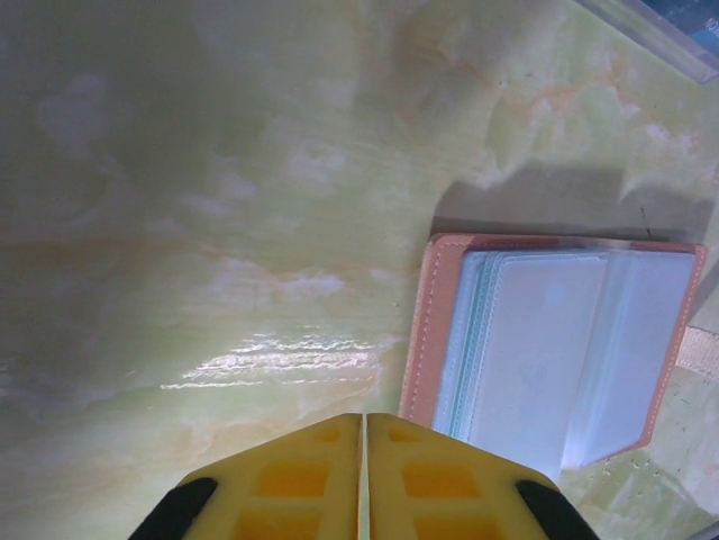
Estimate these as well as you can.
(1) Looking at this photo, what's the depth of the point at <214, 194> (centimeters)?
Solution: approximately 9.9cm
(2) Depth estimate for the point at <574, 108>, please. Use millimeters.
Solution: approximately 147mm
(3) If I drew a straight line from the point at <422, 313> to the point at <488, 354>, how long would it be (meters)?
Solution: approximately 0.029m
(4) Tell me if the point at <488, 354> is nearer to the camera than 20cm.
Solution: yes
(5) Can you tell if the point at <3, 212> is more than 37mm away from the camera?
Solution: yes
